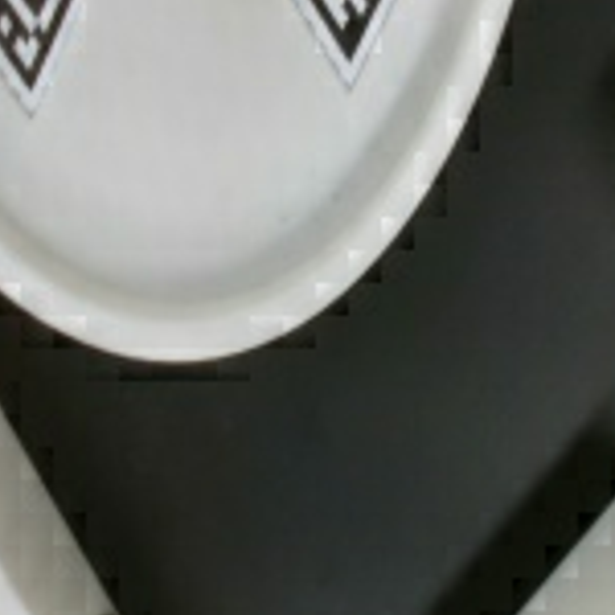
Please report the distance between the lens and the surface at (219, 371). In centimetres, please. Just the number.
19.9
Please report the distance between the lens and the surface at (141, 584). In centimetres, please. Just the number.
21.0
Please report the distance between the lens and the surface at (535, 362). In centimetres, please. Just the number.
19.5
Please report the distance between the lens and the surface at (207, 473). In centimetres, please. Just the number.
20.4
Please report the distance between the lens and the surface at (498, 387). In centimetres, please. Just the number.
19.6
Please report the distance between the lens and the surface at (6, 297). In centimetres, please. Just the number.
19.9
